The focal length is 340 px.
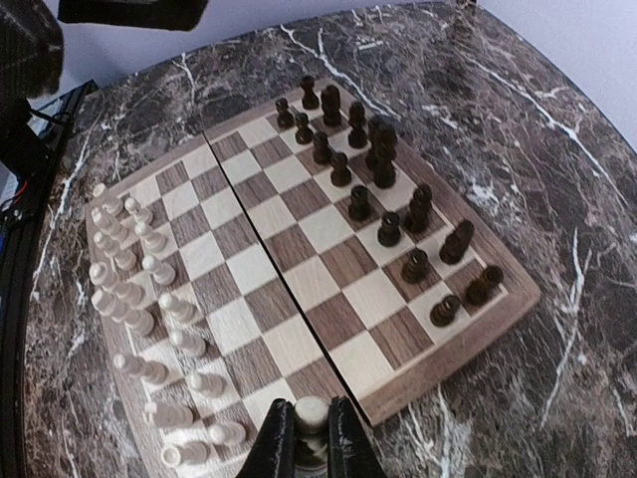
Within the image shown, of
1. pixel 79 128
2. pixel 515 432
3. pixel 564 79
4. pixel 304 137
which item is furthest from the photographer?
pixel 79 128

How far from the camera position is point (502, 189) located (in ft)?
0.872

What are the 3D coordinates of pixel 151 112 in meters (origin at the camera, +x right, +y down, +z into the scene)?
(-0.205, -0.166, 0.392)

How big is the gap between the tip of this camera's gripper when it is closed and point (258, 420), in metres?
0.108

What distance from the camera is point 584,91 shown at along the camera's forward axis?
1.107ft

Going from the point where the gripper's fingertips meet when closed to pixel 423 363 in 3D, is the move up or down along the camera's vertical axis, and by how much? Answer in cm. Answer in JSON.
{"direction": "down", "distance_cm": 2.2}

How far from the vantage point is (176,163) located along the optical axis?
295 mm

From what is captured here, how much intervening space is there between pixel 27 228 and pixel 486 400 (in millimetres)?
506

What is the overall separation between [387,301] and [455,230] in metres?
0.061

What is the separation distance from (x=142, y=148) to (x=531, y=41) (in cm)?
59.4

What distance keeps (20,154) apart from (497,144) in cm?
56.0

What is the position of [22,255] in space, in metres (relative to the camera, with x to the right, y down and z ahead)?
(-0.342, 0.019, 0.307)

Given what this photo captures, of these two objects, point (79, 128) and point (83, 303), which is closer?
point (83, 303)

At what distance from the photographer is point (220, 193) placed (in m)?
0.269

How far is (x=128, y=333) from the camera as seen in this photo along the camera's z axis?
8.67 inches

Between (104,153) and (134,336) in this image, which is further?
(104,153)

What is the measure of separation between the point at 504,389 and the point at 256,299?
0.592 ft

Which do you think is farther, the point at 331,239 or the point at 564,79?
the point at 564,79

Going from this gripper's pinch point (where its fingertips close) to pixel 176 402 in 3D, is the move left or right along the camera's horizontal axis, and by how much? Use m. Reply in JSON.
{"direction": "left", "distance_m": 0.086}

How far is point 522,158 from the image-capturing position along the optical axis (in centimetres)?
27.9

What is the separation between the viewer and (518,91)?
1.077 ft

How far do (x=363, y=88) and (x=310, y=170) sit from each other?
154 millimetres

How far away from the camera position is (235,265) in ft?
0.772

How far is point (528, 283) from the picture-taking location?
0.653 feet

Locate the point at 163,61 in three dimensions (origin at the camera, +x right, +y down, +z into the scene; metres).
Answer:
(-0.235, -0.288, 0.466)

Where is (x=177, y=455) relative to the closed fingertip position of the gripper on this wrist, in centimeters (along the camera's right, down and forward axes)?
(-7.1, 6.4, 5.5)

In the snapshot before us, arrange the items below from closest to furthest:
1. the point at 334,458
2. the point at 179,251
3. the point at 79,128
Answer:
the point at 334,458 → the point at 179,251 → the point at 79,128
